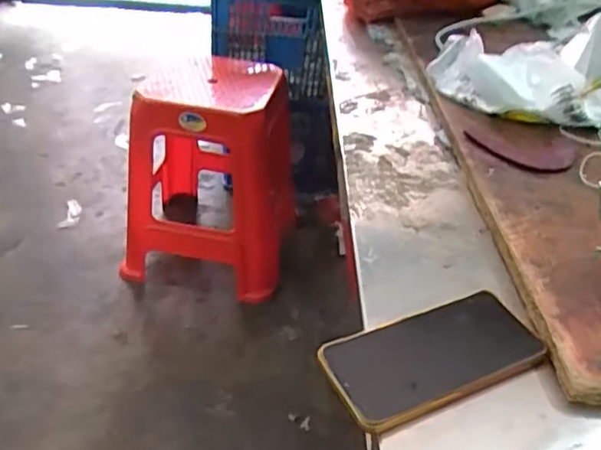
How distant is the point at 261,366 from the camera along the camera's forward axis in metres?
1.355

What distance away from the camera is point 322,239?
1.672 m

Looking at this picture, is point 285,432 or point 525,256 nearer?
point 525,256

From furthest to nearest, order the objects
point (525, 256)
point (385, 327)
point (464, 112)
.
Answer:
point (464, 112) > point (525, 256) > point (385, 327)

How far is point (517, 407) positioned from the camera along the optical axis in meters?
0.418

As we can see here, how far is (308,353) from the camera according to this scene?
1.351 m

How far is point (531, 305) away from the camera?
1.594ft

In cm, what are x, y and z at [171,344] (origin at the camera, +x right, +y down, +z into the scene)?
(-29.7, 27.6, 139.1)

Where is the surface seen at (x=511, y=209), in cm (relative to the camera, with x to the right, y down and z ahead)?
(20.3, -1.5, 58.0)

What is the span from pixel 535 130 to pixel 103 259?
1.199 meters

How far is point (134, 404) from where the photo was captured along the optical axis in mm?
1267

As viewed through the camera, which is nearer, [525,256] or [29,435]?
[525,256]

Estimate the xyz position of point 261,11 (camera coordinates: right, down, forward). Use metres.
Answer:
(-0.095, -0.525, 1.487)

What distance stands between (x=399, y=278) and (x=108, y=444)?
2.919 ft

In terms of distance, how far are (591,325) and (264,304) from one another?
1086 millimetres

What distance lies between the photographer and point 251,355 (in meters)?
1.380

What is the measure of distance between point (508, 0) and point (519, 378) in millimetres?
842

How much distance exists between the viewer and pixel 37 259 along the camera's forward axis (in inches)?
66.02

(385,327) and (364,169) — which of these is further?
(364,169)

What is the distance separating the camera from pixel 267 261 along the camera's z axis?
4.945 feet

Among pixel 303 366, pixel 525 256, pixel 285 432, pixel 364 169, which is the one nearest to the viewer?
pixel 525 256

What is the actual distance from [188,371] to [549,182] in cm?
95.7

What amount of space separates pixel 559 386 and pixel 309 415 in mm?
844
